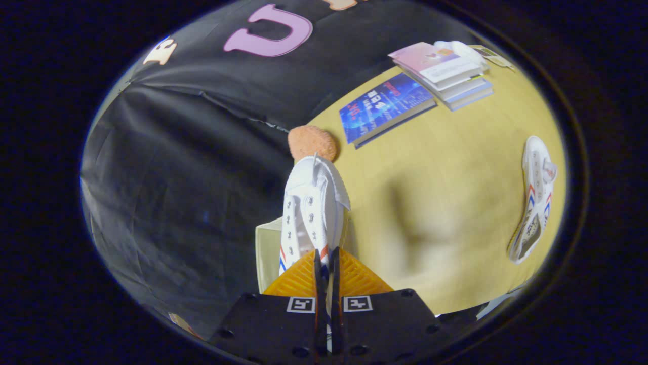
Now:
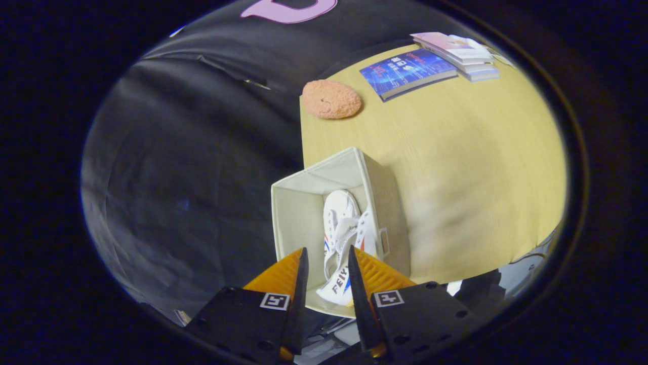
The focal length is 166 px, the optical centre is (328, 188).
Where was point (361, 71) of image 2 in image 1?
[341, 111]
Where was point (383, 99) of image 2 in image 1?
[356, 146]
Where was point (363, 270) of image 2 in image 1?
on the gripper
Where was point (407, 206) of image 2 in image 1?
[361, 250]
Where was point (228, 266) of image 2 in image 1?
[229, 277]
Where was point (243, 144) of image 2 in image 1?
[246, 181]
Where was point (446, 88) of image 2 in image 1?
[419, 127]
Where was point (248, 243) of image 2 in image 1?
[247, 262]
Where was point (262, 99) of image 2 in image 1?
[264, 136]
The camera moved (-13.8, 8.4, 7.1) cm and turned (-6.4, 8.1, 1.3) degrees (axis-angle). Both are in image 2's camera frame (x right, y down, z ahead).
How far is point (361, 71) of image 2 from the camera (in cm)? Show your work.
In image 1: (341, 111)
Lens distortion: too large to triangulate
Estimated depth: about 39.1 cm
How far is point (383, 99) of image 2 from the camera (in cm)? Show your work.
In image 1: (356, 146)
Lens distortion: too large to triangulate
Estimated depth: about 37.3 cm
